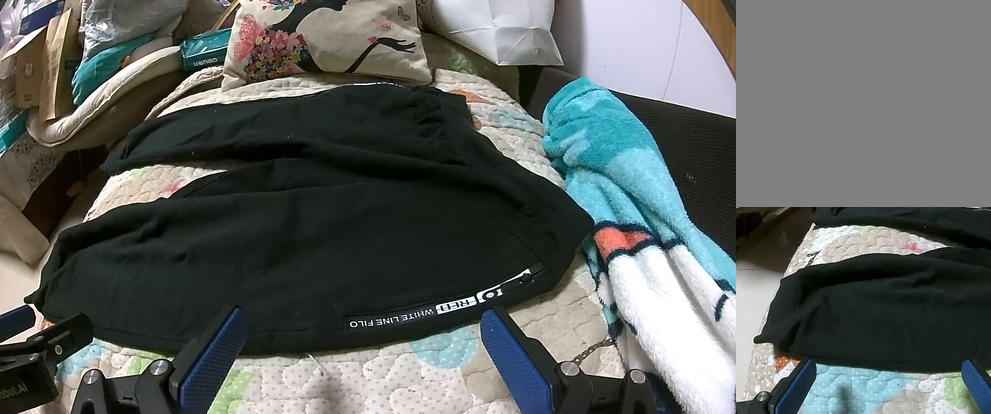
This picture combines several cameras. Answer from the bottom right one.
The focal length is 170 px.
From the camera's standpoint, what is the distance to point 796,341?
15.4 centimetres

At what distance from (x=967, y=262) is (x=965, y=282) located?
0.142 feet

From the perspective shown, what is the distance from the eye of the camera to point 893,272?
19.5 centimetres

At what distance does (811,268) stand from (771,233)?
105.8 centimetres

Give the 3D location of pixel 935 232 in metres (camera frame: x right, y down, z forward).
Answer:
(0.115, -0.131, 0.245)

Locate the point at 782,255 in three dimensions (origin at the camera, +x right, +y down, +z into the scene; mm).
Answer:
(-438, -286, 808)

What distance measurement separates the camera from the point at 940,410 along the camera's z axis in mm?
124

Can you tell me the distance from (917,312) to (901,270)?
54 millimetres

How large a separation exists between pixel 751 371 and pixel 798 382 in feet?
0.545

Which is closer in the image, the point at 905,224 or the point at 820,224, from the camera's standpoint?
the point at 905,224

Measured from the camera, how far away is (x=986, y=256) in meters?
0.210

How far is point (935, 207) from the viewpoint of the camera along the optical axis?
0.288 meters

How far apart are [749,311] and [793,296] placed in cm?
60.8

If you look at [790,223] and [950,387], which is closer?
[950,387]

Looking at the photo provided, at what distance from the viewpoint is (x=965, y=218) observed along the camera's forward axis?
0.265 meters

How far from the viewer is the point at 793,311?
0.175 metres

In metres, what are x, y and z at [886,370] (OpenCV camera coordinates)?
(0.020, 0.055, 0.149)

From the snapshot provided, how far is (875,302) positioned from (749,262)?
95.5cm

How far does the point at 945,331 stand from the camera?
162 millimetres

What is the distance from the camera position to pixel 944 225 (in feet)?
0.775

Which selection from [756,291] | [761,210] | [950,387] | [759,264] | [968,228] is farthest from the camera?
[759,264]

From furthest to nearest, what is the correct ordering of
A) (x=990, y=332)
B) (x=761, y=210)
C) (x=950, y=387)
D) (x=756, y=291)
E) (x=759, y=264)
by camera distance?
(x=759, y=264) → (x=756, y=291) → (x=761, y=210) → (x=990, y=332) → (x=950, y=387)

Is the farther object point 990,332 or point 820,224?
point 820,224
